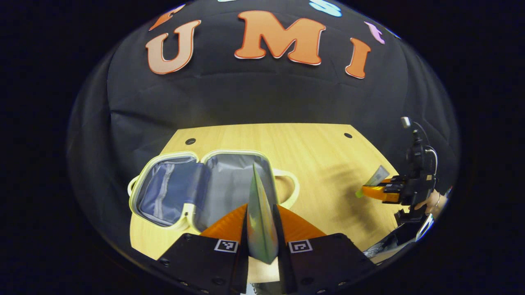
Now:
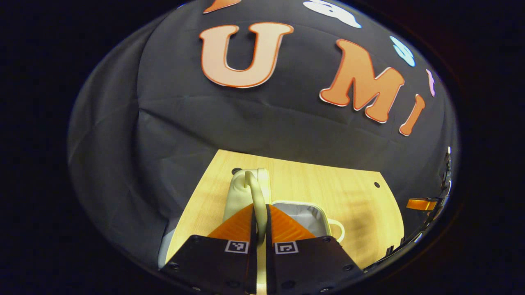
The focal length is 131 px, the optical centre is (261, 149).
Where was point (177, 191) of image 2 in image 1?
hidden
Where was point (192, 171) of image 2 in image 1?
hidden
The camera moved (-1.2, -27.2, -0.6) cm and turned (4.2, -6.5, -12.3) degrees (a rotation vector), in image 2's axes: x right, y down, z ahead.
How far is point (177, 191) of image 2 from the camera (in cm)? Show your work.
Match in image 1: hidden, so can't triangulate
Depth ≈ 78.3 cm
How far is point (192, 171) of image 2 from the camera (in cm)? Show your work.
Match in image 1: hidden, so can't triangulate
Depth ≈ 75.6 cm
